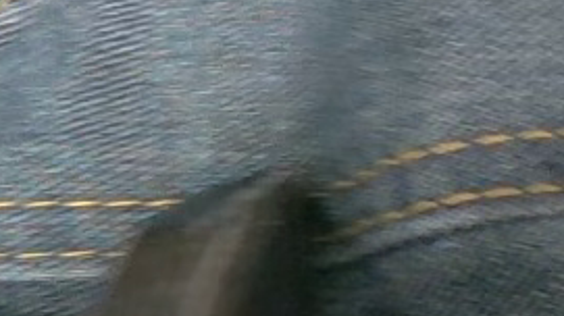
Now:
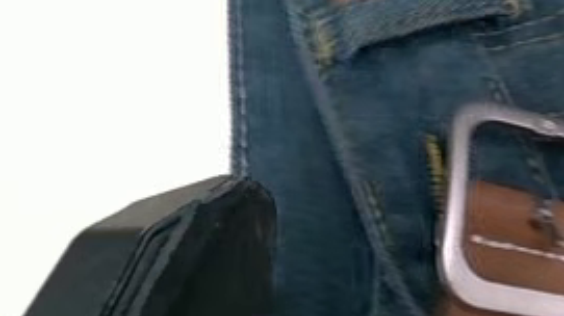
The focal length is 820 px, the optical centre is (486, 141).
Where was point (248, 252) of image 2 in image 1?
on the gripper
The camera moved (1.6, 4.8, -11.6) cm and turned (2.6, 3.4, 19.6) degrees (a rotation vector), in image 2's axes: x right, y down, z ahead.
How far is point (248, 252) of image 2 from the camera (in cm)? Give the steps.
Match in image 1: it moves with the camera, so can't triangulate
Estimated depth ~ 8.9 cm
